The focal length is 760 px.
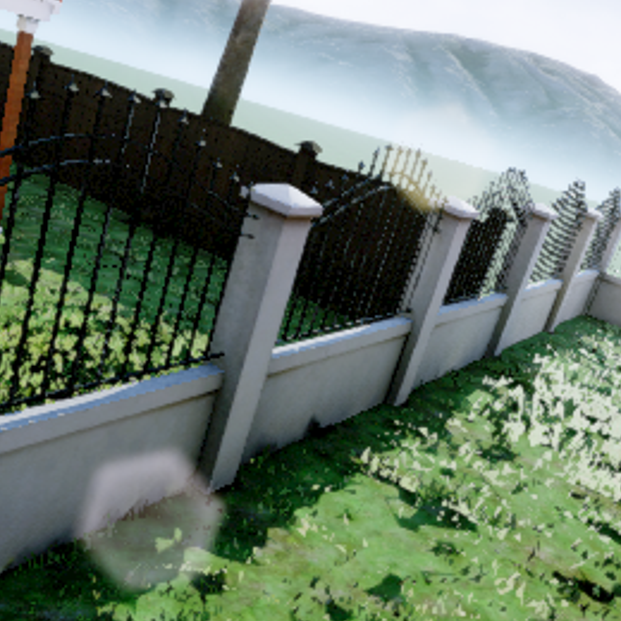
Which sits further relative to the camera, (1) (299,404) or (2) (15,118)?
(2) (15,118)

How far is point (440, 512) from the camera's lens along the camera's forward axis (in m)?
6.60

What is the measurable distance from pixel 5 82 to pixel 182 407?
11.9 meters

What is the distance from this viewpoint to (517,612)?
5.56m

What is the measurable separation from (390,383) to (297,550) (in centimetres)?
338

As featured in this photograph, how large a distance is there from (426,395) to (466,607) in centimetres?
400

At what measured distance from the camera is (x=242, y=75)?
12.8 m

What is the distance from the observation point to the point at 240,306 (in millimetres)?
5499

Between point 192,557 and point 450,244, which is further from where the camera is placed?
point 450,244

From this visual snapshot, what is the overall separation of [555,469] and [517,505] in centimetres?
129

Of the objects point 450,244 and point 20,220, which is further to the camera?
point 20,220

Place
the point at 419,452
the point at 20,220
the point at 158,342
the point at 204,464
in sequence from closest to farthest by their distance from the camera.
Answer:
the point at 204,464
the point at 419,452
the point at 158,342
the point at 20,220

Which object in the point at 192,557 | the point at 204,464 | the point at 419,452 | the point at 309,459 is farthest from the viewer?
the point at 419,452

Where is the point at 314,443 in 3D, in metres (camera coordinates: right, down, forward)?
(0.03, 1.25, 7.19)

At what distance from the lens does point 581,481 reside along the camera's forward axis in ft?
26.5

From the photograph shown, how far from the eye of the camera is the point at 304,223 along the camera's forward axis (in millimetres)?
5447

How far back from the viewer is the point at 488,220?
10099mm

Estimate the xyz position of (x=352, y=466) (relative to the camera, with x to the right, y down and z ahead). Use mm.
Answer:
(380, 1424, 6963)

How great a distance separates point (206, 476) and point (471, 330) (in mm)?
5589

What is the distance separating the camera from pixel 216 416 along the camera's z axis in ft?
18.8

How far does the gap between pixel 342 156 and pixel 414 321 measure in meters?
33.2

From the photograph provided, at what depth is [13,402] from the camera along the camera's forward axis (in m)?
4.06

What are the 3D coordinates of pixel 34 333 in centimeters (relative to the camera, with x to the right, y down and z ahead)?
(-276, 22, 765)
